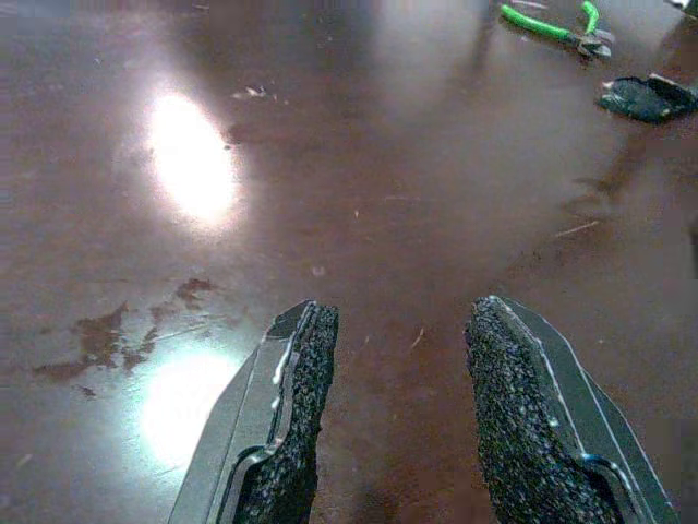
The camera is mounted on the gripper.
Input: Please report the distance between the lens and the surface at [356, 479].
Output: 0.142 meters
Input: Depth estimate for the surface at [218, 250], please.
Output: 0.205 meters
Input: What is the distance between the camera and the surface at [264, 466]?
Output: 0.065 meters
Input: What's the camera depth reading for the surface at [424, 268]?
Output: 0.207 meters
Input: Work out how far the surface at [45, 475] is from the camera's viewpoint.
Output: 0.136 meters
